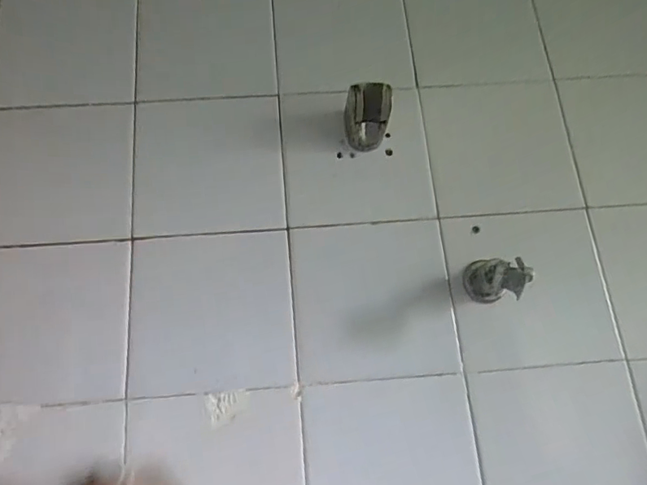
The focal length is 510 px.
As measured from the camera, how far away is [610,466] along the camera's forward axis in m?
0.448

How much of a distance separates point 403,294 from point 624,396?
215mm

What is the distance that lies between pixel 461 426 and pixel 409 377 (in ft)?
0.194

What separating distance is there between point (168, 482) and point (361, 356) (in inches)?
7.60

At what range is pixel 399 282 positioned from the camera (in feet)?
1.571

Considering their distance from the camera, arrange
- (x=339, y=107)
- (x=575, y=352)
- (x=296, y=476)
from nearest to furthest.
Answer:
(x=296, y=476) < (x=575, y=352) < (x=339, y=107)

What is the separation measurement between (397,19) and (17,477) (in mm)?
575

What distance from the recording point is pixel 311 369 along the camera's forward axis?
0.457 metres

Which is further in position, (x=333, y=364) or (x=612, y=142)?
(x=612, y=142)

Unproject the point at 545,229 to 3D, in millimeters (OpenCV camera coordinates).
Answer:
(214, -12, 495)

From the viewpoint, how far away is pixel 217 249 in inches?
19.85

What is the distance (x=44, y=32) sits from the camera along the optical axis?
567 mm

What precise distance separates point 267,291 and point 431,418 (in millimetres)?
192

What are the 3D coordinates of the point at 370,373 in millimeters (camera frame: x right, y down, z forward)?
(42, 118, 459)

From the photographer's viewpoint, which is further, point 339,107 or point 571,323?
point 339,107

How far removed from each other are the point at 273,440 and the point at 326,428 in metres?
0.047

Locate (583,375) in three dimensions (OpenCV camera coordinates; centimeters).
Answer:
(23.9, 12.2, 47.2)

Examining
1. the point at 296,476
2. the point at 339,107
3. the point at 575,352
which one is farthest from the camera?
the point at 339,107

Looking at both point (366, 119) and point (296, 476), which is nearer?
point (296, 476)

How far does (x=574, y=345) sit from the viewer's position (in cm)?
47.8

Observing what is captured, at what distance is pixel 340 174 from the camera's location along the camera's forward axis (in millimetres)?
518

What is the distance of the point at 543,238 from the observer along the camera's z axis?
0.497 m

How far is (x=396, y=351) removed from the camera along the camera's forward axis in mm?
466
